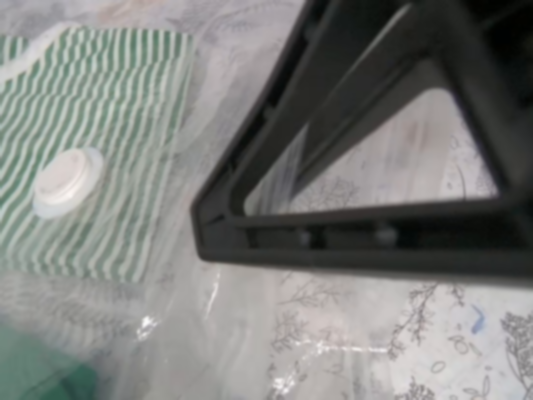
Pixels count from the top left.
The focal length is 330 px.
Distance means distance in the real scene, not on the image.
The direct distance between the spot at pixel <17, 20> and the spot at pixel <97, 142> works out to 18.0cm.
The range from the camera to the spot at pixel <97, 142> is 21.9cm.
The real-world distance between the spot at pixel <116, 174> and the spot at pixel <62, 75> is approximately 11.0cm.
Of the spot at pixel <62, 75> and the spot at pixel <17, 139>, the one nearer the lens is the spot at pixel <17, 139>.
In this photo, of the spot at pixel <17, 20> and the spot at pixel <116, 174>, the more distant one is the spot at pixel <17, 20>.
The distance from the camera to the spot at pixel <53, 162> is 20.3cm.
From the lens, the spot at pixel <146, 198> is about 19.9cm away.
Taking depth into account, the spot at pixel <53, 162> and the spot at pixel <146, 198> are 7.1cm apart.
